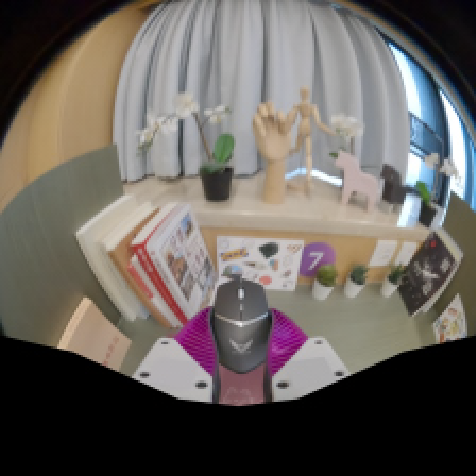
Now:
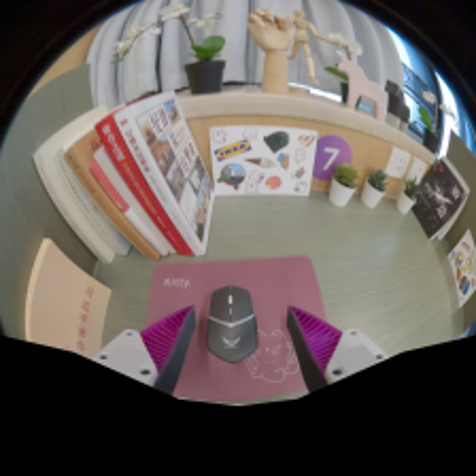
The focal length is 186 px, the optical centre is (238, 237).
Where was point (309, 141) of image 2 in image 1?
[296, 249]
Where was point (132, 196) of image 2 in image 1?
[156, 291]
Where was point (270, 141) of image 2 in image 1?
[264, 249]
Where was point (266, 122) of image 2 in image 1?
[261, 234]
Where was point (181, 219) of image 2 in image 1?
[189, 311]
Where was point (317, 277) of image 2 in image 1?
hidden
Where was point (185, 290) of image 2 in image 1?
hidden
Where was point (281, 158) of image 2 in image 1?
[272, 262]
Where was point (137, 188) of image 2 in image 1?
[160, 288]
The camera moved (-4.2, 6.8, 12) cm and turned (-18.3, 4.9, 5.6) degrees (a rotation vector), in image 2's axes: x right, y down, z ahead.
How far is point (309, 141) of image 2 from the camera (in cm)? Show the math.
In image 1: (296, 249)
Lens distortion: too large to triangulate
Estimated depth ≈ 31.7 cm
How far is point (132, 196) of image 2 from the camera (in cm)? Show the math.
In image 1: (156, 291)
Lens distortion: too large to triangulate
Estimated depth ≈ 20.7 cm
